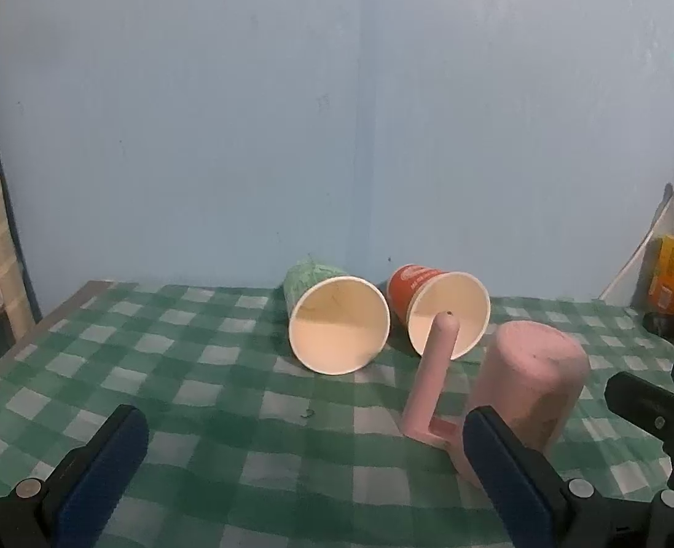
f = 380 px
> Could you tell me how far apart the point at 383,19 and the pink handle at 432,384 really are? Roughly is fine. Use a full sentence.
From the point at 383,19 to the pink handle at 432,384 it is 15 inches.
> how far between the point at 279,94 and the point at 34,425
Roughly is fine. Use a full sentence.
The distance of the point at 279,94 from the point at 34,425 is about 16 inches.
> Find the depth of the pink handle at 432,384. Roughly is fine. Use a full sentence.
The estimated depth of the pink handle at 432,384 from the camera is 9 inches.
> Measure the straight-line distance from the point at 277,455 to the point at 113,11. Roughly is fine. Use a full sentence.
From the point at 277,455 to the point at 113,11 it is 21 inches.
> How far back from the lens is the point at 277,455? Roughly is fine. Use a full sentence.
The point at 277,455 has a depth from the camera of 9 inches.
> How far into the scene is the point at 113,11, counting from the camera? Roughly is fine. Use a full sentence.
The photo places the point at 113,11 at a depth of 13 inches.
